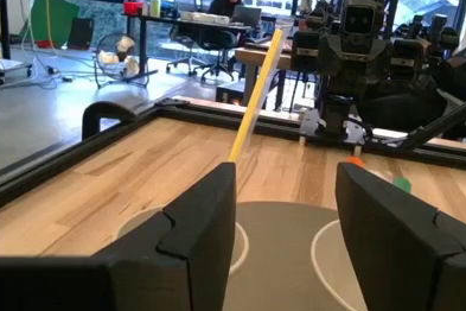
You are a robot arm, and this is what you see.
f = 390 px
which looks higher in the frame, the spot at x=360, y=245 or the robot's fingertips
The robot's fingertips
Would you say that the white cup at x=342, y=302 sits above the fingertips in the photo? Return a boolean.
False
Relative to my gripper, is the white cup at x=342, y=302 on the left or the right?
Right
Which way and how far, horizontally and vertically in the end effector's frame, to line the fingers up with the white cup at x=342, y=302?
4.8 cm to the right, 14.7 cm down
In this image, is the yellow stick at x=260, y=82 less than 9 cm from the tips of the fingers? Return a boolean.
False
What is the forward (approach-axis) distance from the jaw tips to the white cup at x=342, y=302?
Approx. 10.0 cm
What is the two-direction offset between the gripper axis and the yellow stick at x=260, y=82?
0.6 cm to the left, 2.6 cm down
